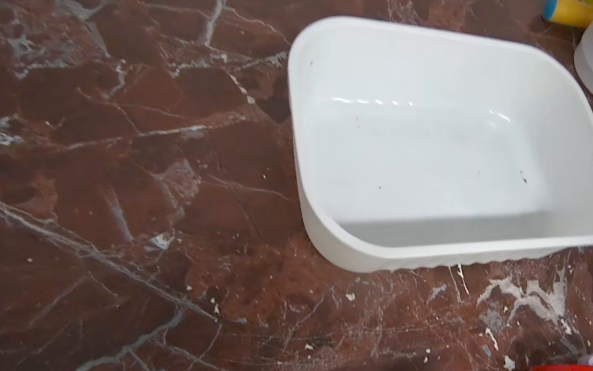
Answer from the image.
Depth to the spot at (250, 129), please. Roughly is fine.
30 centimeters.

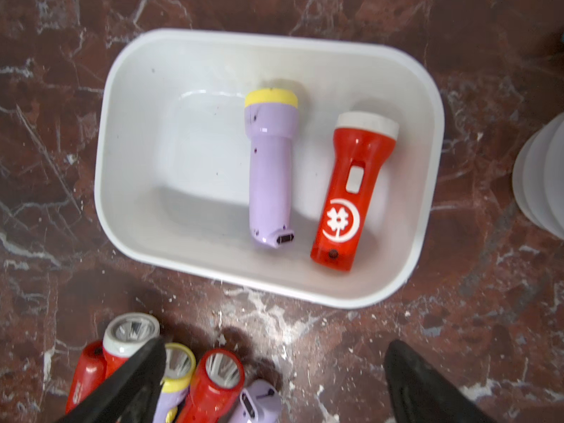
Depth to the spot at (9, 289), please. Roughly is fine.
28 centimeters.

